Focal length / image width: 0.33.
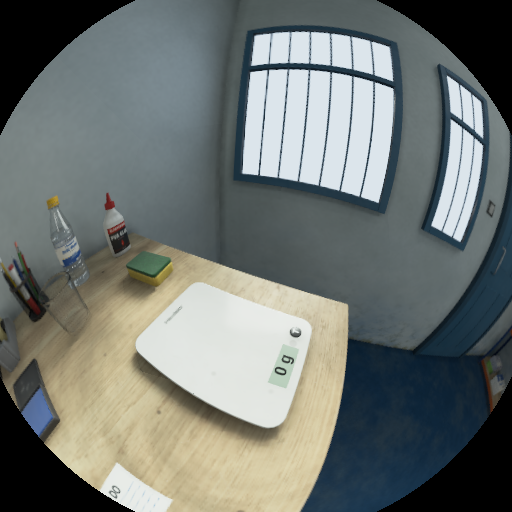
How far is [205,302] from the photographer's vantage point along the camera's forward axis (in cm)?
26.0

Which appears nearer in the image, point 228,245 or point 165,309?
point 165,309

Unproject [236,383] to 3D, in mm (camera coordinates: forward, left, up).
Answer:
(157, 22, -147)

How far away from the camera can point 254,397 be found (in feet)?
0.473

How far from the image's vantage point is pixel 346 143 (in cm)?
56.4

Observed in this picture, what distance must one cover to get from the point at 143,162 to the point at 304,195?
71.0 cm

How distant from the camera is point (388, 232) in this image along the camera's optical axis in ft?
2.199

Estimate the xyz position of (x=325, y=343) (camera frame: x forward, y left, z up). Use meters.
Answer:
(0.226, -0.108, -0.136)

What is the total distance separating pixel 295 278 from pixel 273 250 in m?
0.225

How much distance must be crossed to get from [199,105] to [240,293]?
81.6cm

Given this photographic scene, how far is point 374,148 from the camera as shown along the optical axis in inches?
20.36

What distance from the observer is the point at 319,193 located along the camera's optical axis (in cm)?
70.7

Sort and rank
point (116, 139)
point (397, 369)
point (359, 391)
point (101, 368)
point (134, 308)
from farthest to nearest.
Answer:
point (397, 369)
point (359, 391)
point (116, 139)
point (134, 308)
point (101, 368)

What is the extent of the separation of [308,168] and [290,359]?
766 millimetres

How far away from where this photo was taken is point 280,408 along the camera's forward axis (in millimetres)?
133

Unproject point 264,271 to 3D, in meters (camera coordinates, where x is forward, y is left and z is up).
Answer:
(1.099, -0.055, -0.100)

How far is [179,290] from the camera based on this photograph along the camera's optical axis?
0.981 ft

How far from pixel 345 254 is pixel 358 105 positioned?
0.760m

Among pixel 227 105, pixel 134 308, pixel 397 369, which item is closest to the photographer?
pixel 134 308

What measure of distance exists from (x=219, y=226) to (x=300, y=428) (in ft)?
3.478

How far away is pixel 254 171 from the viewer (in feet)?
2.626

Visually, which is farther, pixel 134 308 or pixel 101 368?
pixel 134 308
